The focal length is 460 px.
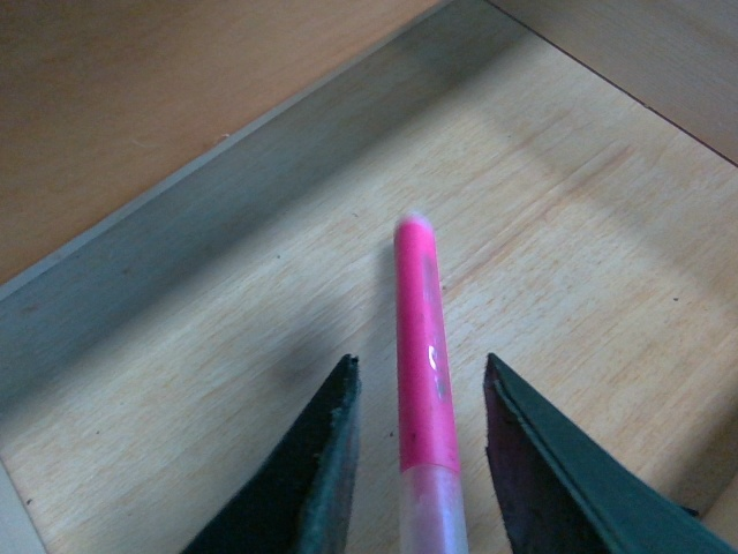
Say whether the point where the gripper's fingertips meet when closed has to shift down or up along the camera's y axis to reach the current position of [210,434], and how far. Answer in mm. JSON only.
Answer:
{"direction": "down", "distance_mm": 40}

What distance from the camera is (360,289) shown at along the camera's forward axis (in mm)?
211

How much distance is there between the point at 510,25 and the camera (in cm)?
28.0

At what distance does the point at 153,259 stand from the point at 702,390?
0.817 feet

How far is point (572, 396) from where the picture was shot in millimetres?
189

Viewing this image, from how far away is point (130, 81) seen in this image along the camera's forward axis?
0.079 m

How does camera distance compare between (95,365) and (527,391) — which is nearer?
(527,391)

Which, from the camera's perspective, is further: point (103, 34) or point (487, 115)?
point (487, 115)

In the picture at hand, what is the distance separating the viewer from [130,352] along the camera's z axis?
0.200m

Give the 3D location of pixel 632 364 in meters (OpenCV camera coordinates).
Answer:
(0.112, 0.034, 0.194)

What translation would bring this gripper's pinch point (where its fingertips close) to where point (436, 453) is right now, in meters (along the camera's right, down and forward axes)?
(0.012, 0.030, 0.038)

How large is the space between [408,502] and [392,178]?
0.156m

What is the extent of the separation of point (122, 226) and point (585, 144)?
9.44 inches

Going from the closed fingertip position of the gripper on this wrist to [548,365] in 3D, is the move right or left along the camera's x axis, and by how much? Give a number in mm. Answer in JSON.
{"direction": "right", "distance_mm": 67}

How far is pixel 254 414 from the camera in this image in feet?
0.620

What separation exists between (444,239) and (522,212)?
42mm

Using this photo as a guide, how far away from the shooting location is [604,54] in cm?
25.0

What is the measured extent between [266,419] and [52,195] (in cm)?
12.7

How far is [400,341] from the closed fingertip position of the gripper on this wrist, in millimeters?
70

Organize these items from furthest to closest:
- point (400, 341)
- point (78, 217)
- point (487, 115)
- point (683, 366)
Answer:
point (487, 115)
point (683, 366)
point (400, 341)
point (78, 217)

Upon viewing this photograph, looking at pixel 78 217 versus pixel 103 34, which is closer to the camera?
pixel 103 34

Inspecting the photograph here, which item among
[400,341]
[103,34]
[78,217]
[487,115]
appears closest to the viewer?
[103,34]

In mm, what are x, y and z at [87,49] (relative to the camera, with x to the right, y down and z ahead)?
(-44, -36, 70)

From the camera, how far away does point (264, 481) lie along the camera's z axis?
0.220ft

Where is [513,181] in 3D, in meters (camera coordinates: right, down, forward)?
(0.073, -0.052, 0.233)

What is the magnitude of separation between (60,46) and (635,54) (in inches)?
10.36

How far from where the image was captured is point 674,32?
0.706ft
